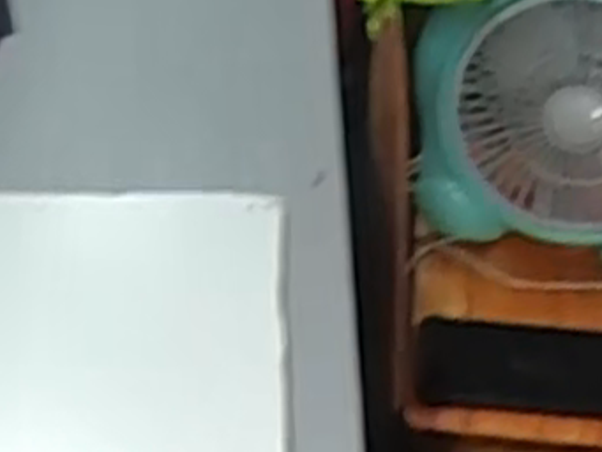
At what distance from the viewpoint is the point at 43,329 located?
58.4 cm

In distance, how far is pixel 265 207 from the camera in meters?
0.542

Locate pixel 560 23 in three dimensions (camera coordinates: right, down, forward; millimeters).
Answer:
(181, -142, 917)

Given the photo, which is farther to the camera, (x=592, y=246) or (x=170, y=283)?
(x=592, y=246)

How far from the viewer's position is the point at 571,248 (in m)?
0.970

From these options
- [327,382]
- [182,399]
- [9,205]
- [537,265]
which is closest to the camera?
[9,205]

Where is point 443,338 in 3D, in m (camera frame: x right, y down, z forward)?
(0.100, 0.079, 0.931)

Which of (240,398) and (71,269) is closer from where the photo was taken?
(71,269)

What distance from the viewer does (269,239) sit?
1.830 ft

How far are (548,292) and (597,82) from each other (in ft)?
0.512

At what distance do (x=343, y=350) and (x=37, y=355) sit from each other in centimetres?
31.3

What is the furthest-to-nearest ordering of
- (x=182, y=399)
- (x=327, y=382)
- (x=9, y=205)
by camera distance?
(x=327, y=382), (x=182, y=399), (x=9, y=205)

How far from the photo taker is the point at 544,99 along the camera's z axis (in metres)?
0.946

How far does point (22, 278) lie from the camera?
0.562 metres

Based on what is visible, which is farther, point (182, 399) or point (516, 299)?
point (516, 299)

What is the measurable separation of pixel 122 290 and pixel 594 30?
0.459 meters

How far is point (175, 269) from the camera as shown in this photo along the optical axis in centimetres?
56.6

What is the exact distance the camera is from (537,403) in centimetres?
90.4

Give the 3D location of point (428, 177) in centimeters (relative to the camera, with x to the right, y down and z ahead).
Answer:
(10.0, -3.8, 104.2)

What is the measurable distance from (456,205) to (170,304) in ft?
1.483

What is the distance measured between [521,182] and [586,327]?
4.53 inches

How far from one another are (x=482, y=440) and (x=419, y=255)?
7.19 inches

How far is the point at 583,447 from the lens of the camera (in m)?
0.863
